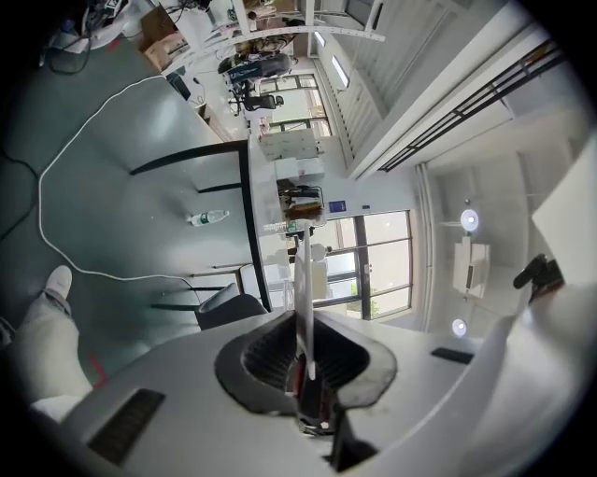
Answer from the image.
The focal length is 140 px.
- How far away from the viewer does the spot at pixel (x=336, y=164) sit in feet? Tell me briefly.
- Estimated at 11.8 feet.
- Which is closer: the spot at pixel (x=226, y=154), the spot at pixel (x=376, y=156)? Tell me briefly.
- The spot at pixel (x=226, y=154).
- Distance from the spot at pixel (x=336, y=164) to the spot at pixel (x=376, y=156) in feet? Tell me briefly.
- Around 4.5 feet, point to point.
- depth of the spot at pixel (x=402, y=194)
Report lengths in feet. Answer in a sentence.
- It's roughly 11.7 feet from the lens.
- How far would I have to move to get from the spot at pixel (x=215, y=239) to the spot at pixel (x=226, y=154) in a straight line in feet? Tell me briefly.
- Looks like 4.0 feet.
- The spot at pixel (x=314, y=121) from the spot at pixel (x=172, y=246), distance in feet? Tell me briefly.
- approx 15.9 feet
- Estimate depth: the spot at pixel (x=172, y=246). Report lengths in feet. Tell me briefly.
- Around 2.6 feet.
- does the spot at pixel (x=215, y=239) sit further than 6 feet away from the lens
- no
